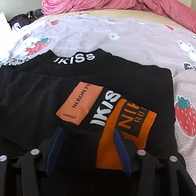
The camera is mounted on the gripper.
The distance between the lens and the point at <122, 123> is 129 mm.
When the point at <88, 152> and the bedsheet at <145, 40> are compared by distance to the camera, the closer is the point at <88, 152>.
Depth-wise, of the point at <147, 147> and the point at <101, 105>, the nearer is the point at <147, 147>.
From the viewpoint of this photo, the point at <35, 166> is 56 mm away.
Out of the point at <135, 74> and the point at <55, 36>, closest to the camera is the point at <135, 74>.
